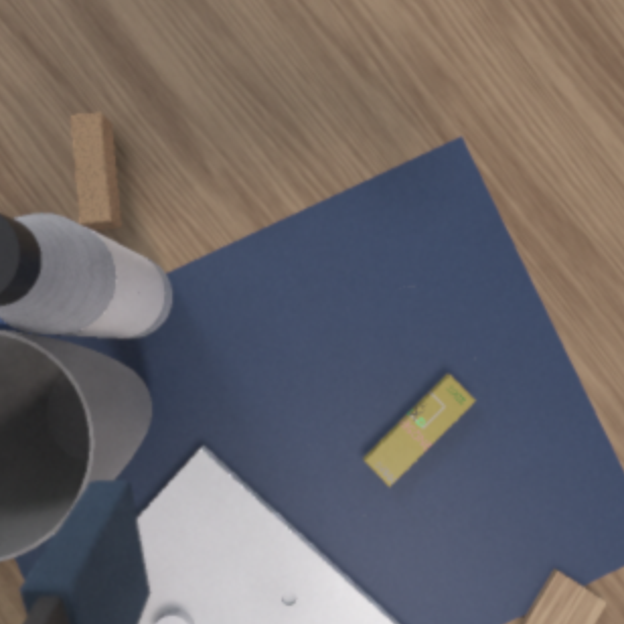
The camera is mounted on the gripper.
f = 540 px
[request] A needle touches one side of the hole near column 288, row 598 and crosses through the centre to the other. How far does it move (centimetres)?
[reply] About 0.8 centimeters
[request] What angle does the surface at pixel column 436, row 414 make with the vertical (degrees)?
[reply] About 90°
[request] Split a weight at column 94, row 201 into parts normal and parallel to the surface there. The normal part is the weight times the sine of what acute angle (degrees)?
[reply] About 90°
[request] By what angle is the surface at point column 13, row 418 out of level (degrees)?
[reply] About 80°
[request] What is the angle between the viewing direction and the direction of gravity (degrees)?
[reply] About 4°
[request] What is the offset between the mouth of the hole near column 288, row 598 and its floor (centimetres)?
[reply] About 0.3 centimeters
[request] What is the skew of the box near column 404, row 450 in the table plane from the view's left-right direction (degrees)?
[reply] About 45°
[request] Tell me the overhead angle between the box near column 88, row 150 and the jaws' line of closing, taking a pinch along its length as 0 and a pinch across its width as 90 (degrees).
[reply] About 85°
